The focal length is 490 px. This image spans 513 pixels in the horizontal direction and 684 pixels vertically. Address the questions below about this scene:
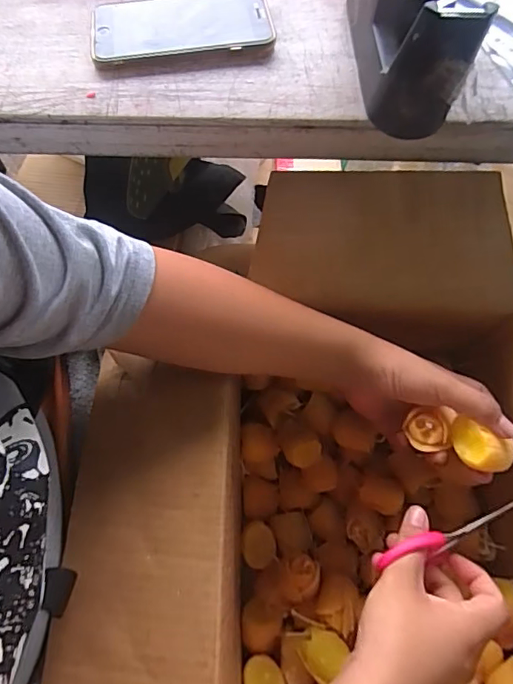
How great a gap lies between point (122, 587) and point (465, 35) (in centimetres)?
42.8

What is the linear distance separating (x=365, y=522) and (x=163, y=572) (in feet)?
0.721

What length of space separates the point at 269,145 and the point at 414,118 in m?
0.113

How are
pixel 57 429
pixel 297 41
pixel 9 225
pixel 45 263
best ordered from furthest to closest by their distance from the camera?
pixel 57 429
pixel 297 41
pixel 45 263
pixel 9 225

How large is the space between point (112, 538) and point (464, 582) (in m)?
0.254

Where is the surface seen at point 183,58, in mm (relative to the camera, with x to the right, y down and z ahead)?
(-61, -239, 363)

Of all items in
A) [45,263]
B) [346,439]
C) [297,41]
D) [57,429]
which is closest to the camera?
[45,263]

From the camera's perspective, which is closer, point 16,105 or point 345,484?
point 16,105

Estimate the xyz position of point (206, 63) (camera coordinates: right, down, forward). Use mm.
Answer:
(-42, -236, 367)

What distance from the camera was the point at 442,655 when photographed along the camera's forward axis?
37.1cm

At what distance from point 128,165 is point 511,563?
0.560 metres

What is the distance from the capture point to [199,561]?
383mm

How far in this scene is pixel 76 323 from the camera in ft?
1.009

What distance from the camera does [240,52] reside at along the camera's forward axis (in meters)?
0.367

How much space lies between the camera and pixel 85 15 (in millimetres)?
375

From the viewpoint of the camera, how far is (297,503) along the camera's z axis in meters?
0.564

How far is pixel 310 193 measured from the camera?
1.294 feet

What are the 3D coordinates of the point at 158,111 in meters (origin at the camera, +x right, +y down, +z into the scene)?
(-0.079, -0.187, 0.356)

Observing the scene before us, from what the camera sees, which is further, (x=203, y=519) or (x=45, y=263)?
(x=203, y=519)

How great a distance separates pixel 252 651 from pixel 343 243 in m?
0.373

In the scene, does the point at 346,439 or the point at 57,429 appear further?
the point at 346,439

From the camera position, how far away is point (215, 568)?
38.2cm

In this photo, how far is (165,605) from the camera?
0.379 metres
